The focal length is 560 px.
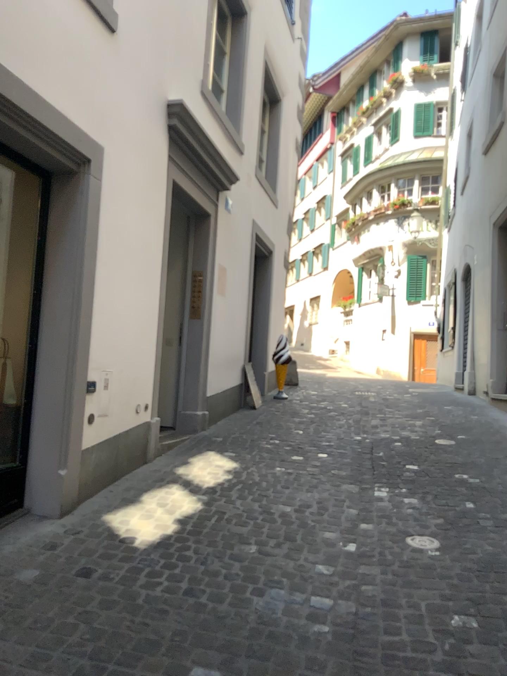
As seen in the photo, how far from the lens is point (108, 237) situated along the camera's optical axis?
145 inches

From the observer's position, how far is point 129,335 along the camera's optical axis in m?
4.16

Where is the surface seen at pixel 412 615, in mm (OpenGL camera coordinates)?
(677, -1201, -2416)

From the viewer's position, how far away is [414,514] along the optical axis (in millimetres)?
3557

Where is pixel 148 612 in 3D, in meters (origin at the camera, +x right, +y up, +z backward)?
(-0.44, -1.14, -2.31)

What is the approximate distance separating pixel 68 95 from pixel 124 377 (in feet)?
6.24

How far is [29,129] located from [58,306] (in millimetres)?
1007

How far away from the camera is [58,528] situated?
3080mm

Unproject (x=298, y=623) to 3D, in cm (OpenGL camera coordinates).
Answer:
(18, -118, -231)

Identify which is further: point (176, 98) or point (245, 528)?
point (176, 98)

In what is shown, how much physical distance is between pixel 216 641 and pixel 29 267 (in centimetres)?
253

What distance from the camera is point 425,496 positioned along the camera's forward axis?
3.88m

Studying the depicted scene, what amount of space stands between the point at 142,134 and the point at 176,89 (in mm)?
779

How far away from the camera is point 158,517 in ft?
10.9

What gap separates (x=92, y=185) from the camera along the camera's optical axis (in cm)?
340

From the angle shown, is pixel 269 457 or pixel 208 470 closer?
pixel 208 470

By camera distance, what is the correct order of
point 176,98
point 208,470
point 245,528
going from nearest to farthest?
point 245,528
point 208,470
point 176,98

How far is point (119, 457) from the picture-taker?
4.02m

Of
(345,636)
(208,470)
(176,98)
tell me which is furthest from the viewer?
(176,98)

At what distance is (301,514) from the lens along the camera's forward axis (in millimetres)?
3506

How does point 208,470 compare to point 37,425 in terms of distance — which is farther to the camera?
point 208,470

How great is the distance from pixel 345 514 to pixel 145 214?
263cm

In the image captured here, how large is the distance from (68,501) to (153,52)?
3.28 m
